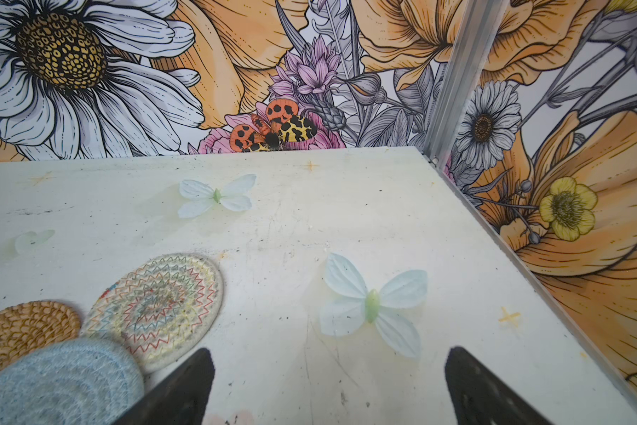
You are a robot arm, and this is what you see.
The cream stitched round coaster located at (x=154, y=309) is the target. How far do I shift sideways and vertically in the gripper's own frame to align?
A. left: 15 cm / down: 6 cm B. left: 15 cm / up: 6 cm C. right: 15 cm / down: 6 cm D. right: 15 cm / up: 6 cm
A
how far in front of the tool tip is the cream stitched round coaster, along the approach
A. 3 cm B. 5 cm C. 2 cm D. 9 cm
D
